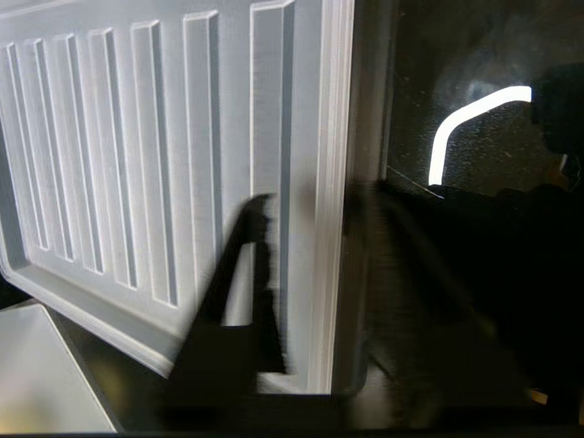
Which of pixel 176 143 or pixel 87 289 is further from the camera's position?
pixel 87 289

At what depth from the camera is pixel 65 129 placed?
0.793 ft

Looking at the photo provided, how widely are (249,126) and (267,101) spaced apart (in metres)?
0.015

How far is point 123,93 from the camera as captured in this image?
0.684 feet

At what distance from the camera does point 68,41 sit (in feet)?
0.721

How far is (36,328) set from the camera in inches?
10.77

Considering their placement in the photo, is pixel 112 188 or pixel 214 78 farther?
pixel 112 188

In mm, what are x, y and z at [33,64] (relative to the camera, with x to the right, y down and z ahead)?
(-164, -98, 241)

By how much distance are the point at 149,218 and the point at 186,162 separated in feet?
0.151

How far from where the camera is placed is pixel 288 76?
16.0cm

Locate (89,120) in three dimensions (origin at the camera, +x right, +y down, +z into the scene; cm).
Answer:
(-12.1, -5.8, 22.9)

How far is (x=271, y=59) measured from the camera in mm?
162

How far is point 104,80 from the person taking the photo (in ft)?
0.699

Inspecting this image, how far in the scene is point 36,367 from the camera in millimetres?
259

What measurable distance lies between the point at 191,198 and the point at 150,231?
0.133ft

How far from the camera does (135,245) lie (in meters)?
0.233

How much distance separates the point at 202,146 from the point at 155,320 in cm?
11.6

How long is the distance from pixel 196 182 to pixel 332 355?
0.347 feet

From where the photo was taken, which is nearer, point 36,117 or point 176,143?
point 176,143

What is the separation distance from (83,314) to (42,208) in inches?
3.35

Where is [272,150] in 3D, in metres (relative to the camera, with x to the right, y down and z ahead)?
(-0.009, -0.030, 0.171)
